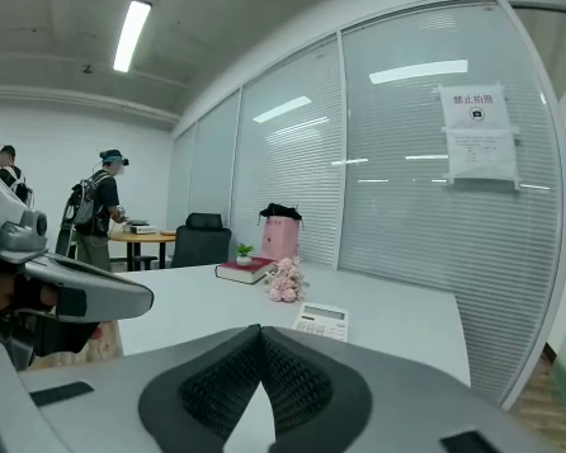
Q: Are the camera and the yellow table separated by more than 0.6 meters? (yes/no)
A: Yes
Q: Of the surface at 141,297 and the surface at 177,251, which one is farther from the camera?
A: The surface at 177,251
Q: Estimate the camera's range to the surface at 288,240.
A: 1.1 meters
